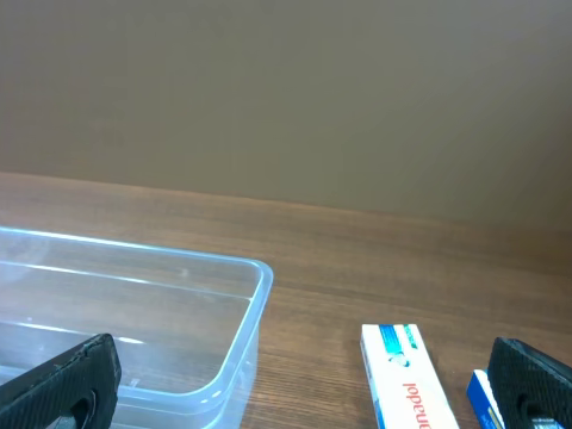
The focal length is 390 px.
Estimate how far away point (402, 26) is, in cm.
51.1
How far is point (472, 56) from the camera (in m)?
0.52
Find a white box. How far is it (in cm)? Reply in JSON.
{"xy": [409, 398], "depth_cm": 28.5}
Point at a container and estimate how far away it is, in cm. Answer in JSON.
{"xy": [51, 287], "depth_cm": 32.4}
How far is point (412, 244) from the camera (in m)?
0.55
